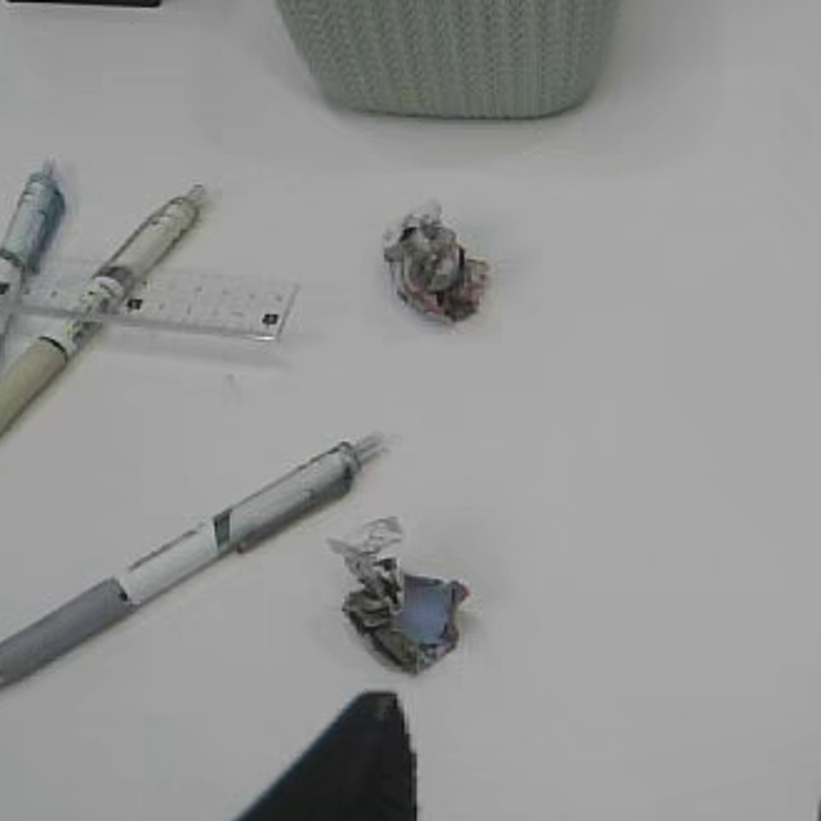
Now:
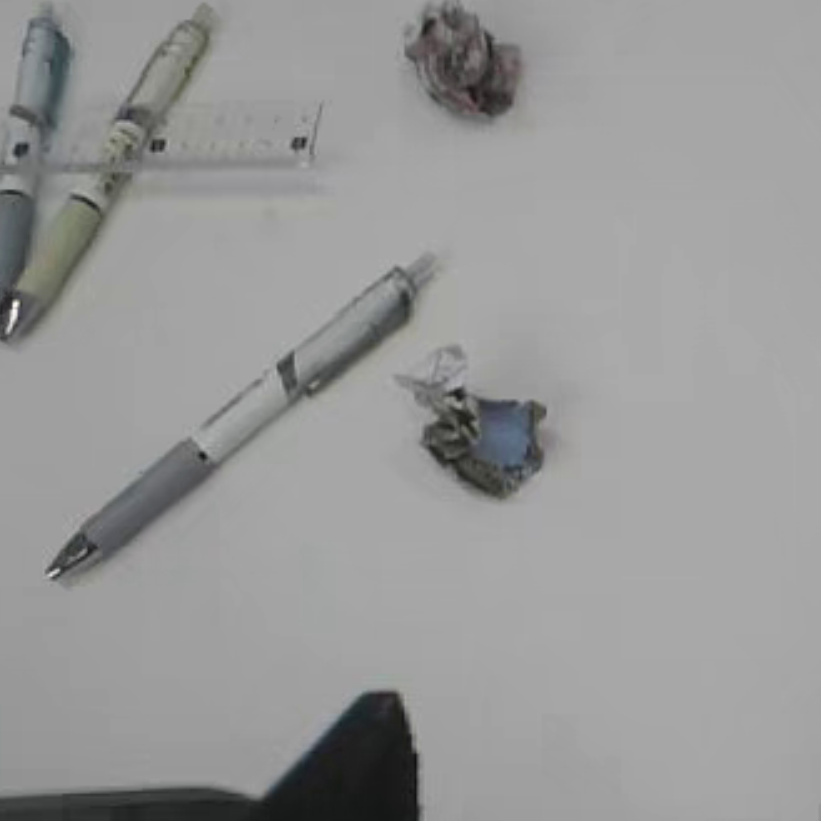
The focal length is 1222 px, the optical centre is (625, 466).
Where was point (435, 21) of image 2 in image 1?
[414, 229]
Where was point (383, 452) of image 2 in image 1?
[303, 615]
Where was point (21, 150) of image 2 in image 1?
[0, 289]
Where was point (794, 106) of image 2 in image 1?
[732, 348]
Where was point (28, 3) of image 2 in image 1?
[31, 161]
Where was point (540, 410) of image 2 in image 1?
[462, 592]
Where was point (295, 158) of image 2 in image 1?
[264, 332]
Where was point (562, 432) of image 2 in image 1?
[482, 617]
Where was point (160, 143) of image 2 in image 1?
[137, 302]
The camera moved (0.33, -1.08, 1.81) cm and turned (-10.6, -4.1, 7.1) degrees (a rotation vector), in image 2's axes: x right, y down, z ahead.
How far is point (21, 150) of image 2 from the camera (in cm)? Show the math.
Match in image 1: (0, 289)
Lens distortion: small
Corrected for the turn = (0, 289) rotated by (10.6, 4.1, -7.1) degrees = (54, 135)
Shift in x = 54 - 21 = 33 px
Pixels from centre = 54 - 625 = -571 px
Depth = (focal length * move right - pixels from centre * move ahead) / shift = (1222 * 0.33 - (-571) * 1.81) / 33 = (403.26 - (-1033.51)) / 33 = 1436.77 / 33 = 43.5 cm
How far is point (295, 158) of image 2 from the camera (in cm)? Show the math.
Match in image 1: (264, 332)
Lens distortion: small
Corrected for the turn = (264, 332) rotated by (10.6, 4.1, -7.1) degrees = (318, 143)
Shift in x = 318 - 295 = 23 px
Pixels from centre = 318 - 625 = -307 px
Depth = (focal length * move right - pixels from centre * move ahead) / shift = (1222 * 0.33 - (-307) * 1.81) / 23 = (403.26 - (-555.67)) / 23 = 958.93 / 23 = 41.7 cm
